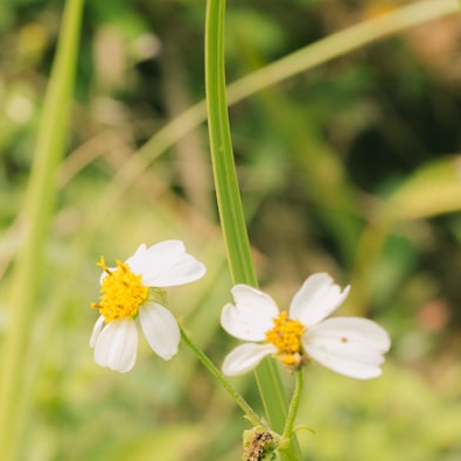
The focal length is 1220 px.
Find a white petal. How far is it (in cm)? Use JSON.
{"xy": [348, 346], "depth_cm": 21.0}
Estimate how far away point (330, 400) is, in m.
0.67
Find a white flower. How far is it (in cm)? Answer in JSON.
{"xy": [302, 332], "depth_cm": 21.2}
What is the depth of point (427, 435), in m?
0.67
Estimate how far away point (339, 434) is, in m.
0.65
